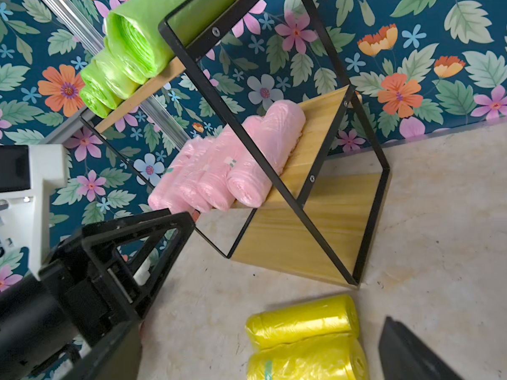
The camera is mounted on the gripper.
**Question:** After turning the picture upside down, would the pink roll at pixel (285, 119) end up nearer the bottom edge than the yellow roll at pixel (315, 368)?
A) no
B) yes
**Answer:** B)

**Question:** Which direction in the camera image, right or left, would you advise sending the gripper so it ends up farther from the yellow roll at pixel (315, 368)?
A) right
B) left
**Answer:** B)

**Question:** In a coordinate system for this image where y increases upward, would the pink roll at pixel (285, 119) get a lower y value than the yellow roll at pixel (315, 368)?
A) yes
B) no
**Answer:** B)

